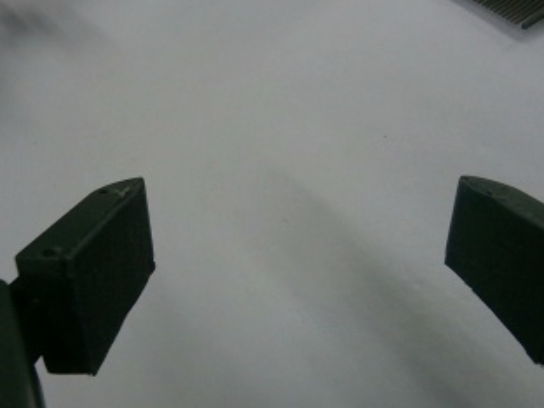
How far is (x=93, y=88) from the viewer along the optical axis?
0.245 meters

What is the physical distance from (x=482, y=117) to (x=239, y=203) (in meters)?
0.113

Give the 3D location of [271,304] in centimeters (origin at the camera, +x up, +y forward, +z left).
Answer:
(-3.9, 14.9, 0.0)

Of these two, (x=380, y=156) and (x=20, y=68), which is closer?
(x=380, y=156)

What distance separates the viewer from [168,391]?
0.467 feet

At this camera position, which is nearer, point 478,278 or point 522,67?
point 478,278

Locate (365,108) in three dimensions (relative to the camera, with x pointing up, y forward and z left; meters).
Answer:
(0.046, 0.182, -0.045)

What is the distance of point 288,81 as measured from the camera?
0.203 meters

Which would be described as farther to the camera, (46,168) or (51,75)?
(51,75)

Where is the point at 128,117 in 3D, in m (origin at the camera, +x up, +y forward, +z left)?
(0.051, 0.223, 0.085)

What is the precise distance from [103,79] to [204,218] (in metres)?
0.138

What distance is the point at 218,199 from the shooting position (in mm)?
179

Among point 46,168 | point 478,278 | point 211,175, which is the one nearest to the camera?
point 478,278

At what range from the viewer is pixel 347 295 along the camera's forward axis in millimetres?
142

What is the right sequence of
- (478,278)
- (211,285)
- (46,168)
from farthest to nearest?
1. (46,168)
2. (211,285)
3. (478,278)

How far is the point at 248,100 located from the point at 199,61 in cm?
5.1

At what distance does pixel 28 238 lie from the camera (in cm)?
19.8

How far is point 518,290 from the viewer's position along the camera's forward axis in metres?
0.079

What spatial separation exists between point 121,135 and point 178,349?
0.128 meters

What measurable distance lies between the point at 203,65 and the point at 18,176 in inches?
5.03

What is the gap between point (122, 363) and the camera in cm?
15.2

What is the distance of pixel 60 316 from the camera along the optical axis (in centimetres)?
6.8

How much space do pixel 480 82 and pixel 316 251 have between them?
0.110 metres
